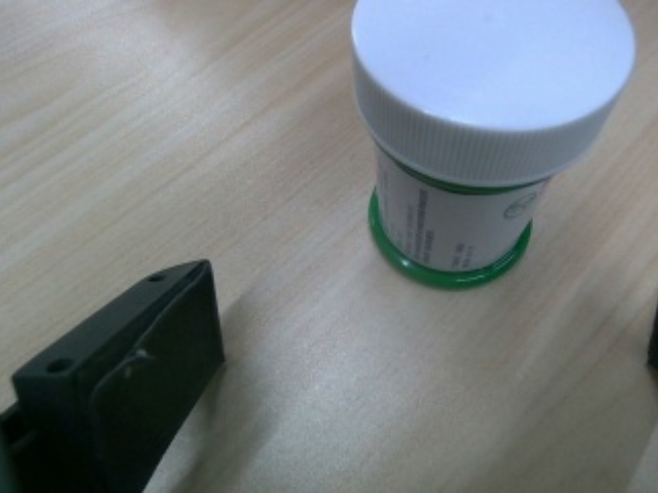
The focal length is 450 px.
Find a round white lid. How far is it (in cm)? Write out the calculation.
Pixel: (492, 77)
Edges: (356, 93), (617, 93)
Size in the image = 617 - 356 = 261 px
True size ≈ 3.5 cm
Depth = focal length · true size / size in the image = 450 · 3.5 / 261 = 6.0 cm
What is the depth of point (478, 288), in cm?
10.3
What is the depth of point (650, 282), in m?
0.105
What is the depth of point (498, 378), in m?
0.094
